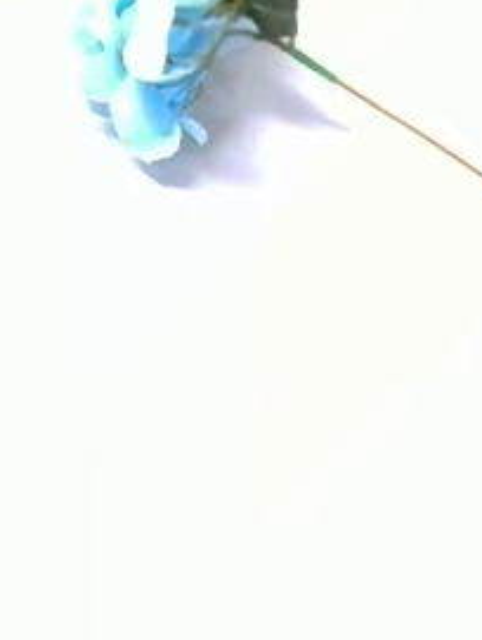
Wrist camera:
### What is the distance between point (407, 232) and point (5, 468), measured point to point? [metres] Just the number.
0.254

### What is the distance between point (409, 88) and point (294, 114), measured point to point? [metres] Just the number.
0.082

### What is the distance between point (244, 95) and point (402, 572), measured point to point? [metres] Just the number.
0.271

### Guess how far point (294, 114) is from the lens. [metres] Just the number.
0.529

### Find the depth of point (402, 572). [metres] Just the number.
0.432

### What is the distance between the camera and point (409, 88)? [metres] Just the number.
0.564

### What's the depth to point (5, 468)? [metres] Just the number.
0.398

